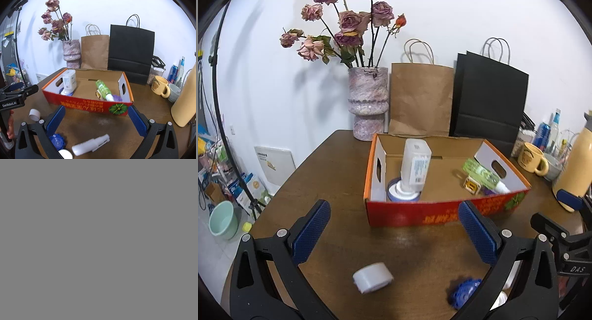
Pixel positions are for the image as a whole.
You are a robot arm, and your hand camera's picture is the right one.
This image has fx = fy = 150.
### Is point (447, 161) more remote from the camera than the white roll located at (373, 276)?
yes

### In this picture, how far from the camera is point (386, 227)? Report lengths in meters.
It's 0.227 m away.

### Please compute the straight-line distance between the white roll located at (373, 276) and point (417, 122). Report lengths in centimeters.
About 43.6 cm apart.

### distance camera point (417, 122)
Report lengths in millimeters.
Close to 474 mm.

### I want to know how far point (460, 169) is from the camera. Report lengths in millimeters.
Somewhere near 377 mm.

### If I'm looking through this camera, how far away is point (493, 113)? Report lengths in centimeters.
Depth: 38.5 cm.

